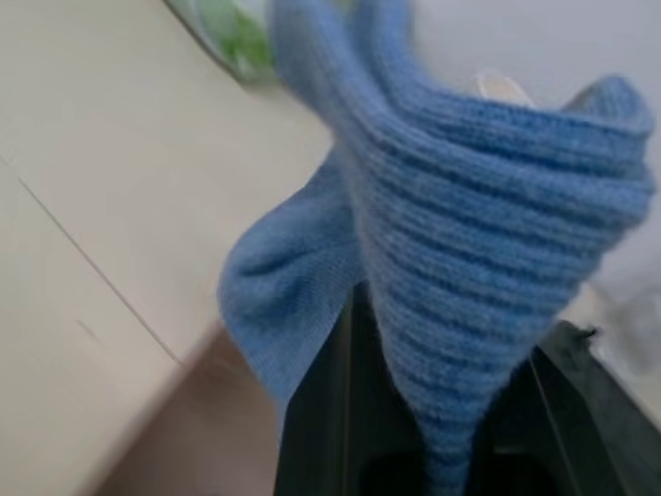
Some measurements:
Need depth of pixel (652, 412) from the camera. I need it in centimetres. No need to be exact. 50 centimetres
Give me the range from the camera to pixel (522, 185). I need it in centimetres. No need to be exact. 5 centimetres
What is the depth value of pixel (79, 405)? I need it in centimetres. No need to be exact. 24 centimetres
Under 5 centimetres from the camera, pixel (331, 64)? nope
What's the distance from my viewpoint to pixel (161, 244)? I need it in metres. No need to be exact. 0.30 metres
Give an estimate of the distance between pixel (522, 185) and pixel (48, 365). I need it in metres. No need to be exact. 0.24 metres
